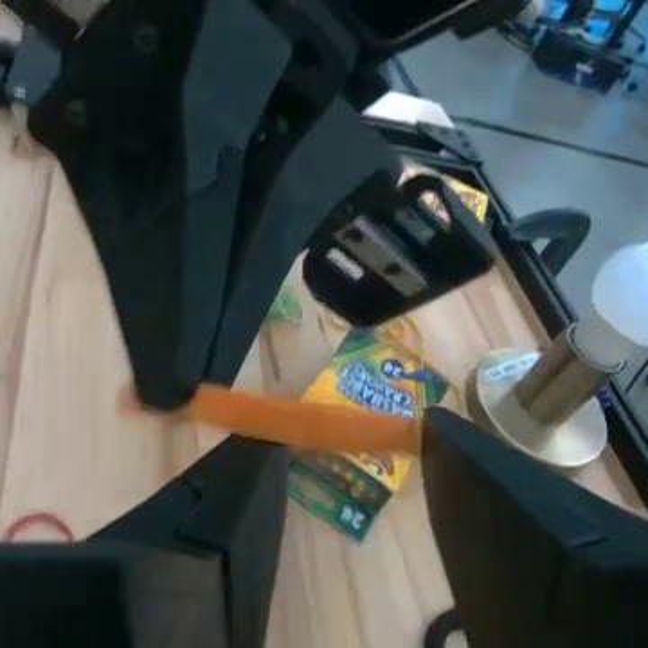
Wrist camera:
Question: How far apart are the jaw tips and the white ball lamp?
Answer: Distance is 30.3 cm.

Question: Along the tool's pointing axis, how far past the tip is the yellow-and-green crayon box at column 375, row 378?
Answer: Still 22.9 cm.

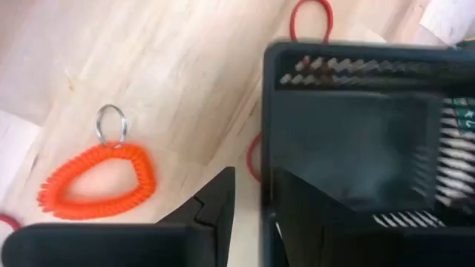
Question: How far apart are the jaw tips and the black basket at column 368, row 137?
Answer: Distance is 10.4 cm.

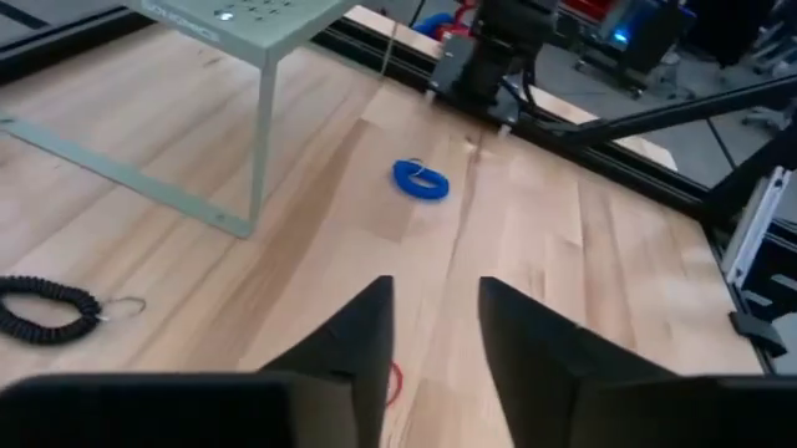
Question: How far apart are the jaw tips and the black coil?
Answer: Distance is 23.0 cm.

